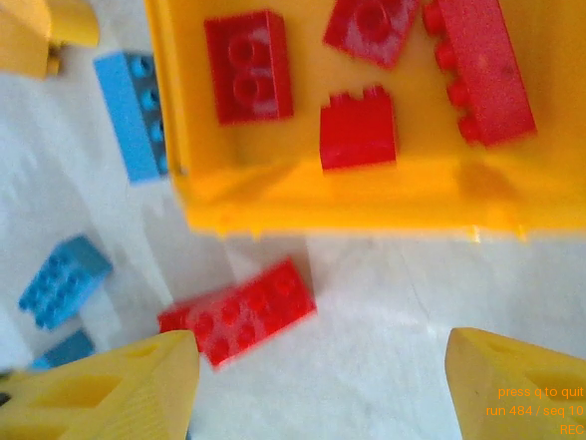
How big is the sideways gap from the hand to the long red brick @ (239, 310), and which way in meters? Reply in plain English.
It comes to 0.041 metres left.
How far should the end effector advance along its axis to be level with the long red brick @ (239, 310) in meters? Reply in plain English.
I'd say 0.089 metres.
